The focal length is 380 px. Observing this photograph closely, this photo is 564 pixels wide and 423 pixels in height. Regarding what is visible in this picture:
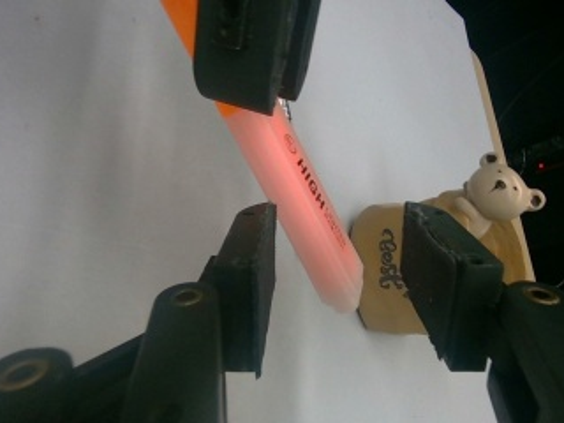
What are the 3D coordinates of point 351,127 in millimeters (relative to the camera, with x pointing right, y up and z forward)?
(51, 61, 277)

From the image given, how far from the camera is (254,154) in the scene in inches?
4.81

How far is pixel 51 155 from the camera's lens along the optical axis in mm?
147

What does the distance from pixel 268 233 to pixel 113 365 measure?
40 mm

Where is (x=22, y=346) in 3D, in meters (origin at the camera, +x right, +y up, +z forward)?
(-0.082, -0.043, 0.125)

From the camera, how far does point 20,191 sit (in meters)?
0.14

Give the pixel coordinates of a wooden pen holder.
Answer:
[385, 265]

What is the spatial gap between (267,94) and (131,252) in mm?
90

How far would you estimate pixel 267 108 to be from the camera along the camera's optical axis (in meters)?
0.10

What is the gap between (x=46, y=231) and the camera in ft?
0.46

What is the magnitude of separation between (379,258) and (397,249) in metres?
0.01

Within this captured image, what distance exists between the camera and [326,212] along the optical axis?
5.25 inches

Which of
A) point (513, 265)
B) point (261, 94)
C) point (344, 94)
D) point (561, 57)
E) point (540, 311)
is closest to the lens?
point (540, 311)

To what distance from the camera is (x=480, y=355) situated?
0.07 metres

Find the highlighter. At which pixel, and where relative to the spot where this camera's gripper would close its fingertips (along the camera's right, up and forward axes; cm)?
(305, 189), offset (-0.7, 1.6, 1.5)

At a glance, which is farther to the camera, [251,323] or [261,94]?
[261,94]

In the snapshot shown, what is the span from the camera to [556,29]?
1.18 metres

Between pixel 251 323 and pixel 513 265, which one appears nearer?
pixel 251 323

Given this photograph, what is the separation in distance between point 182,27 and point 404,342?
21.7 cm
